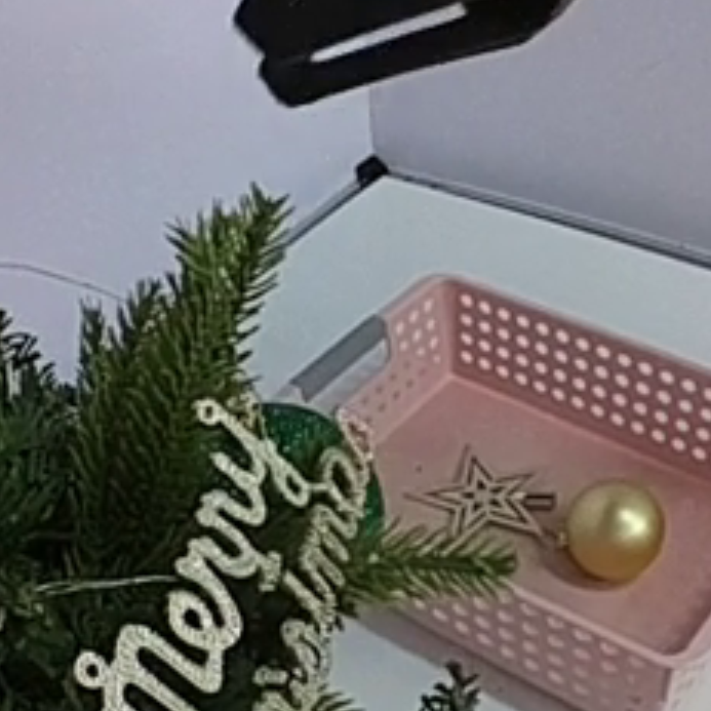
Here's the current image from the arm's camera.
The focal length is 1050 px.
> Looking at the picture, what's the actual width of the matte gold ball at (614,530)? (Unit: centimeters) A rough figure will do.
The matte gold ball at (614,530): about 6 centimeters.
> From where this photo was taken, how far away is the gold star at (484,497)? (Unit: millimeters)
It's roughly 656 millimeters from the lens.
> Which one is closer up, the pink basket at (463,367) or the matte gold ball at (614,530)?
The matte gold ball is nearer the lens.
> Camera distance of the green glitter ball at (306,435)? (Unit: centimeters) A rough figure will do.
Somewhere near 23 centimeters.
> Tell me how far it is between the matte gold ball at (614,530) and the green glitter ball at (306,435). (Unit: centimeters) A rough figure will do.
About 37 centimeters.
